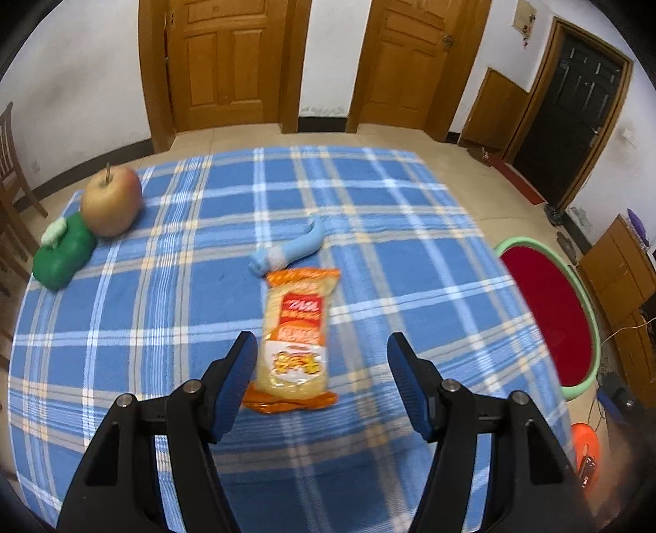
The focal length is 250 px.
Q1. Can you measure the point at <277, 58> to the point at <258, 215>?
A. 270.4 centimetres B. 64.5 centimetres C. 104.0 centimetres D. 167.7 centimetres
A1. D

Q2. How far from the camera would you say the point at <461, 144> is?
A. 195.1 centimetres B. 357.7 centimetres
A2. A

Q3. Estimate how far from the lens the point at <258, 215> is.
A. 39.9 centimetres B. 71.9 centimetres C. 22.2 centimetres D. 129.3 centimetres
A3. C

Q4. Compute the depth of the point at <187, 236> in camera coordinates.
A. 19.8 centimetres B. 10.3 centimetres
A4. A

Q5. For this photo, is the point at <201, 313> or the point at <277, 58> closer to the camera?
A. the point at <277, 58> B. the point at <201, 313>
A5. B

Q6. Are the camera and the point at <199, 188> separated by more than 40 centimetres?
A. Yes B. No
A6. B

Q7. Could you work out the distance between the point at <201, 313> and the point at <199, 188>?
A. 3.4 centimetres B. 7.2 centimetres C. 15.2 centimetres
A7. C

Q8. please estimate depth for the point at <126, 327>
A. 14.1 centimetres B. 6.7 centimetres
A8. A

